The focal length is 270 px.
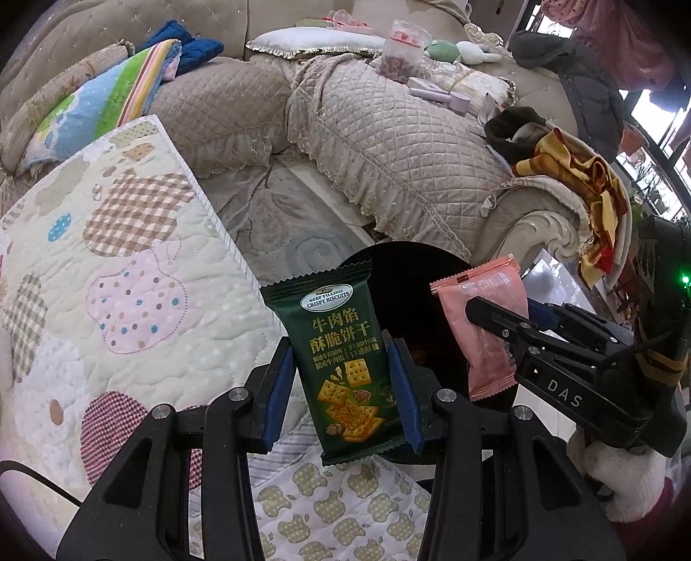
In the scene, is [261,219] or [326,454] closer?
[326,454]

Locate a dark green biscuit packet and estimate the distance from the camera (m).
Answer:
[341,363], 0.111 m

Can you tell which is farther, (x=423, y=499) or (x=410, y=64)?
(x=410, y=64)

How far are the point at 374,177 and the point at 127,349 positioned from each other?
74.0 cm

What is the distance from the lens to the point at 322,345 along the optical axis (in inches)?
4.43

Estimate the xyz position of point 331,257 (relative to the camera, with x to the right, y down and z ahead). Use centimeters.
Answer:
(-3.4, -7.7, 82.4)

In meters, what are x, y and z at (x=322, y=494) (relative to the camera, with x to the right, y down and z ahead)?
(-0.011, 0.123, 0.118)

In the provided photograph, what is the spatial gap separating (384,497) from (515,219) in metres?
0.588

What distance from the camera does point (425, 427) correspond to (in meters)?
0.065

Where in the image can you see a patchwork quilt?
[108, 281]

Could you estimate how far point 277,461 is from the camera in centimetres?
12.4

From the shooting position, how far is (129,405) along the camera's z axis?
0.390ft

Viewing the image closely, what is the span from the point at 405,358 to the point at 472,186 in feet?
1.895

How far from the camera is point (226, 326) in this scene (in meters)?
0.164

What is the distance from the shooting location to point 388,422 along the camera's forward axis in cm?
10.6

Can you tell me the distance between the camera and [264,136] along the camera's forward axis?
907mm

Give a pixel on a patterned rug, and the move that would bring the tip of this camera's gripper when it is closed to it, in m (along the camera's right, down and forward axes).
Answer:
[268, 212], offset (-0.253, -0.277, 0.741)

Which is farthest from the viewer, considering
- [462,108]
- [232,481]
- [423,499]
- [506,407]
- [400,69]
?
[400,69]

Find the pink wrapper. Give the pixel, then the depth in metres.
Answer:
(483, 357), 0.159 metres

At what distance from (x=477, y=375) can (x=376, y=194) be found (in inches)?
26.99

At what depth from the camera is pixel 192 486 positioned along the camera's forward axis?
0.342ft

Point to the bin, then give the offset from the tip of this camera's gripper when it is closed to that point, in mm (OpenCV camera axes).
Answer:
(410,276), offset (73, -41, 144)
